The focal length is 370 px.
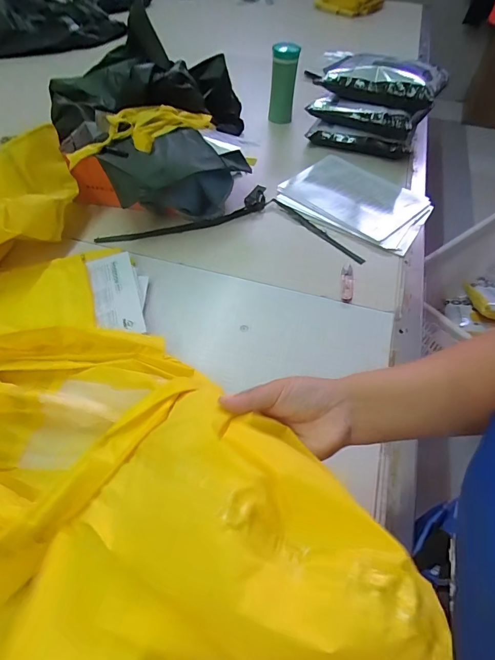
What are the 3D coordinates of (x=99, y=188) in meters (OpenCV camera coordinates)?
(-0.327, -0.311, 0.817)

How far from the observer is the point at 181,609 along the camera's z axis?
22.8 centimetres

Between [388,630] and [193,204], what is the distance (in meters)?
0.750

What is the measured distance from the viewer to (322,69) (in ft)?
5.136

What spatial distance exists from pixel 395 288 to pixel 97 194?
675 millimetres

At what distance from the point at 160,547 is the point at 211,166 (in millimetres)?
682

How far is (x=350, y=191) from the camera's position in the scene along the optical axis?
3.126 ft

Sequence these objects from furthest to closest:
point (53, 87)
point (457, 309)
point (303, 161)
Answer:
point (457, 309)
point (303, 161)
point (53, 87)

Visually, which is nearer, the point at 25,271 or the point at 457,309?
the point at 25,271

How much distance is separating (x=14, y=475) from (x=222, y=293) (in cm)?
41.3

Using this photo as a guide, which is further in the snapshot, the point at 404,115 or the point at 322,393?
the point at 404,115

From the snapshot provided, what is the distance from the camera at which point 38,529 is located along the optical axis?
324mm

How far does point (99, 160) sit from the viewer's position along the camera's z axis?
2.435 ft

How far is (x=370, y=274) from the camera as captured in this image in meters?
0.766

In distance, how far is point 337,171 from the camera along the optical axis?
3.344 ft

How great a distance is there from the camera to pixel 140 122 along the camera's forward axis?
817mm

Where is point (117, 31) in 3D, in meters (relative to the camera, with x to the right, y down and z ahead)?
(-0.502, -1.155, 1.432)

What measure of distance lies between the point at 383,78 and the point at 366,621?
1.162m

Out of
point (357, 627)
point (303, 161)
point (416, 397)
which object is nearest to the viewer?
point (357, 627)

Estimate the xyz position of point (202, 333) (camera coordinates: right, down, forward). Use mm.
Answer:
(-80, 6, 650)

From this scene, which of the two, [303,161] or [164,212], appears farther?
[303,161]

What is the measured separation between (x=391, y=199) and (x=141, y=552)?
938mm

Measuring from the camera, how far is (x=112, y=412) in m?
0.461
